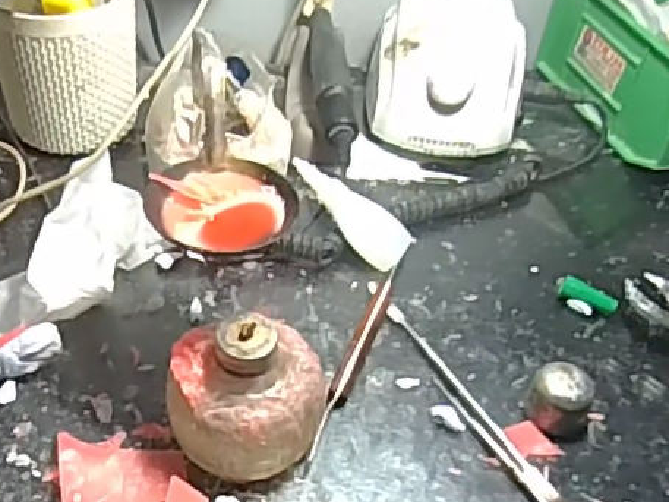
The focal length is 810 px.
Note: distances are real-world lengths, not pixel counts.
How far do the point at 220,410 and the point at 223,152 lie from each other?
5.02 inches

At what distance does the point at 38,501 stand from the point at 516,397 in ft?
0.82

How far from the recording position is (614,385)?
461 mm

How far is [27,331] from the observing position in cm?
40.9

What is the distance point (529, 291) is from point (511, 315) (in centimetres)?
2.6

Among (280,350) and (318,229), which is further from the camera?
(318,229)

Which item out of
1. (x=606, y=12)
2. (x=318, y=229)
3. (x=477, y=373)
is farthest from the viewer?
(x=606, y=12)

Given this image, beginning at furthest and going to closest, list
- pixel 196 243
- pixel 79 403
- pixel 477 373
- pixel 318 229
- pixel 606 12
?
pixel 606 12
pixel 318 229
pixel 477 373
pixel 79 403
pixel 196 243

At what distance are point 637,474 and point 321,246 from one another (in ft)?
0.69

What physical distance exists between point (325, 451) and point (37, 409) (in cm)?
14.9

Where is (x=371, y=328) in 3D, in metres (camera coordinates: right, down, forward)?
(0.020, 0.044, 0.459)

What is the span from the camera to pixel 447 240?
1.741ft

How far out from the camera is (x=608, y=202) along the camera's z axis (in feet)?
1.93

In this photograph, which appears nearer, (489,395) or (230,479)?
(230,479)

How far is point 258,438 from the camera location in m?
0.36

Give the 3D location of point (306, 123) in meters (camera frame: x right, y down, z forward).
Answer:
(-0.020, -0.088, 0.567)

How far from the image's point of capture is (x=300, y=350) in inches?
15.46

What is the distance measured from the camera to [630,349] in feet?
1.58

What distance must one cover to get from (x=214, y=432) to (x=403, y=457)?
104 mm

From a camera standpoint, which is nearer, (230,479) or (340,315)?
(230,479)

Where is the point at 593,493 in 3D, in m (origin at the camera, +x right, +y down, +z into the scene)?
(0.126, 0.119, 0.411)

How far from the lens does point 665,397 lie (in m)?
0.46
